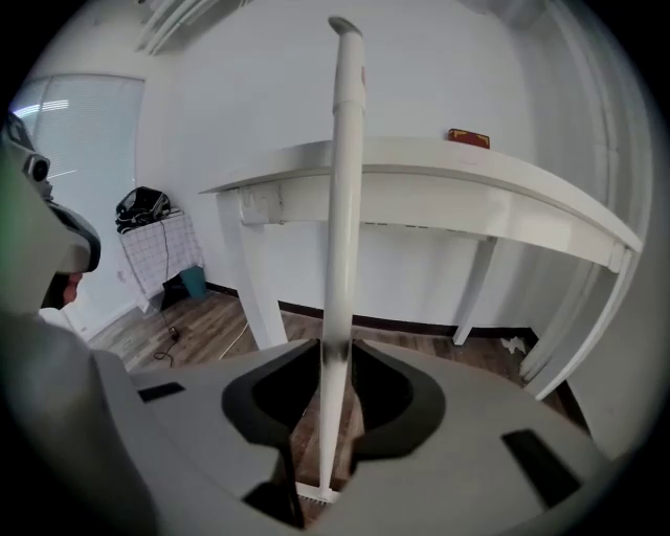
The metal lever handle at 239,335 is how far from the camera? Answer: I'd need a view that shows the metal lever handle, and this one doesn't.
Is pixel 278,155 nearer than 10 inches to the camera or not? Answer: Yes
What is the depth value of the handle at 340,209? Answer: 3.9 inches
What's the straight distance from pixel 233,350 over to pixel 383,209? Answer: 39.3 inches
